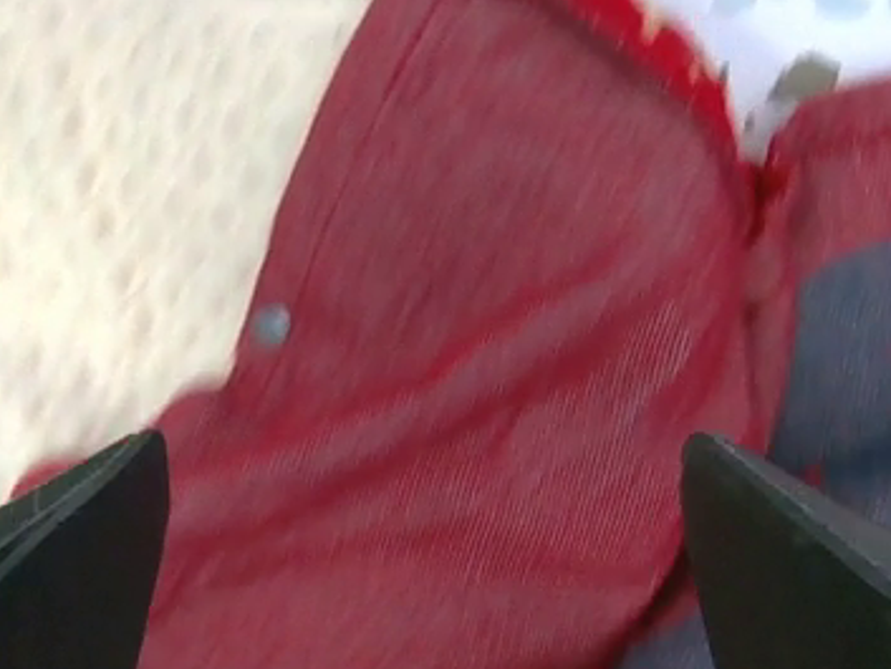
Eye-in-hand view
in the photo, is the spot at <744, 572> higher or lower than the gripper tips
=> lower
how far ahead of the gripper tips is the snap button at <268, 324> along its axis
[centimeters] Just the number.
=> 10
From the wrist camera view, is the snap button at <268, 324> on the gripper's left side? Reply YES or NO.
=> YES
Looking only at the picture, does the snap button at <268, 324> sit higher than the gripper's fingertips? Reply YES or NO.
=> YES
